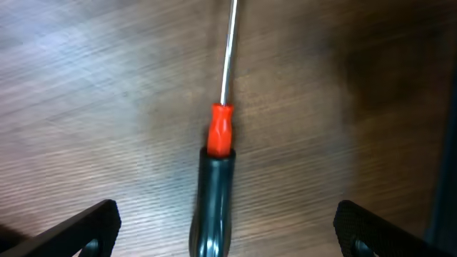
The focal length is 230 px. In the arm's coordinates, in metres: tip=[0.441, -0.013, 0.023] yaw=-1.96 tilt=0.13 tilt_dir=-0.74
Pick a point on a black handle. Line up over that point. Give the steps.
Black handle: at (211, 223)
Where the gripper would land: (225, 188)
Offset right in the picture ~ -0.007 m
Offset up in the picture ~ -0.020 m
Picture right, in the arm's axes = (cos(yaw), sin(yaw)) = (cos(-1.96), sin(-1.96)) = (-0.379, -0.925)
Picture up, in the arm's axes = (-sin(yaw), cos(yaw)) = (0.925, -0.379)
Move = offset right * picture right + offset up * picture up = -0.007 * (-0.379, -0.925) + (-0.020) * (0.925, -0.379) = (-0.016, 0.014) m
New position = tip + move = (0.441, -0.013) + (-0.016, 0.014) = (0.425, 0.001) m
Length of the move = sqrt((-0.016)**2 + 0.014**2) = 0.021 m
Lined up before the move (within 0.02 m)? 0.021 >= 0.02, so no
